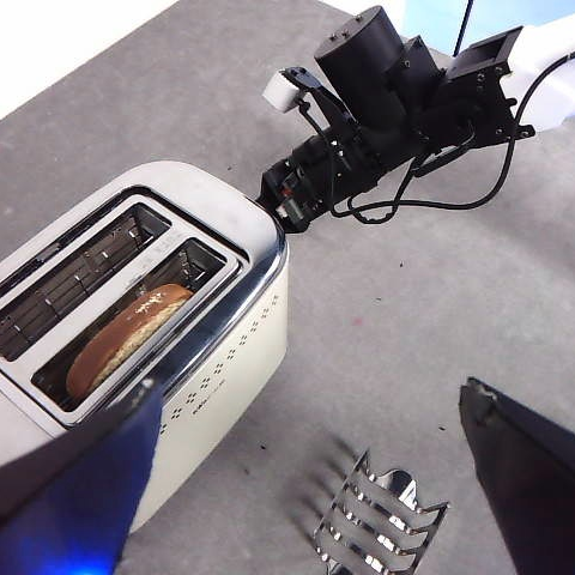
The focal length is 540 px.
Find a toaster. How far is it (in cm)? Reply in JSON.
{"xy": [167, 222], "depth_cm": 40.2}
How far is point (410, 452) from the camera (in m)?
0.50
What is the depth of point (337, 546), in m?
0.45
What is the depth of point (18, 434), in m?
0.31
